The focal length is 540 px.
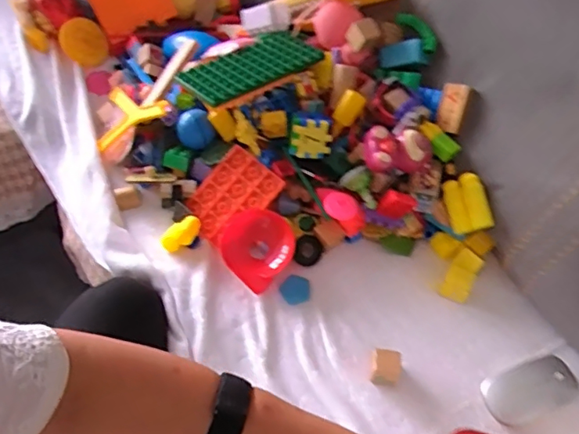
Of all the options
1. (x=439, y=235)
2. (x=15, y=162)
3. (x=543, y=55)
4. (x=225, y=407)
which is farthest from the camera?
(x=15, y=162)

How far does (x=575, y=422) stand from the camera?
1.917ft

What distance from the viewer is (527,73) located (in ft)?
2.11

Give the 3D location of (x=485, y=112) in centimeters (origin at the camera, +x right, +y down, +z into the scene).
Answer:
(24.0, -12.7, 66.9)

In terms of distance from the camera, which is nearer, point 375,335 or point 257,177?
point 375,335

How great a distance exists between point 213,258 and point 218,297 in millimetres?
57

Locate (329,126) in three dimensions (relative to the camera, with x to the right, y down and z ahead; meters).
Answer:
(0.051, -0.116, 0.694)

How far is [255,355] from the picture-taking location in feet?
2.03

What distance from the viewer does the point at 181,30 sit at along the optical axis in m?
0.89

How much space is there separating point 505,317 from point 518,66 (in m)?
0.30

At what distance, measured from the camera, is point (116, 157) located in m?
0.78

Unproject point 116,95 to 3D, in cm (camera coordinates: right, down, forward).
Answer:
(-26.3, -18.5, 81.5)

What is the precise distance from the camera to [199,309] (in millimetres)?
638

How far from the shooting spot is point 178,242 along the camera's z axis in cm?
68.5

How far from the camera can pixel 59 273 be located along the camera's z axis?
1.16 m

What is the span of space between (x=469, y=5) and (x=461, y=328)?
0.41 metres

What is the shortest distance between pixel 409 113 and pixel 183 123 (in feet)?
1.01

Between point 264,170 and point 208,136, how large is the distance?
111mm

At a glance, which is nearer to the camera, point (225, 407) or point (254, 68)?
point (225, 407)

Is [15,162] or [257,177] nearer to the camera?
[257,177]

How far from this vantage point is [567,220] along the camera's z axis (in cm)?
60.0

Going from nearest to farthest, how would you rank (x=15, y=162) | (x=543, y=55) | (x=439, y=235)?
(x=543, y=55) < (x=439, y=235) < (x=15, y=162)

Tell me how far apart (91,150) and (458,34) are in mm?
539
